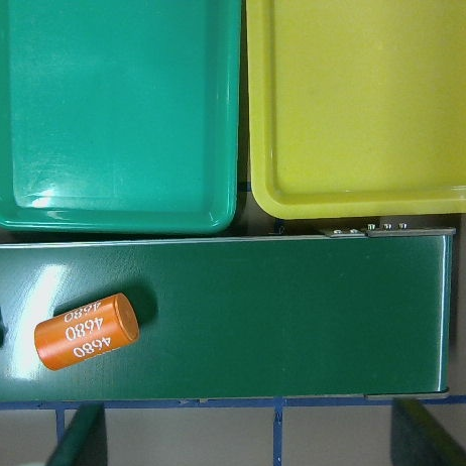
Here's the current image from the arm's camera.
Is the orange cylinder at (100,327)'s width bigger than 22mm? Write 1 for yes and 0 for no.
1

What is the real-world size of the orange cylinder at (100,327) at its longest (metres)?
0.090

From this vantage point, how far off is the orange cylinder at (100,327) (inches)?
16.0

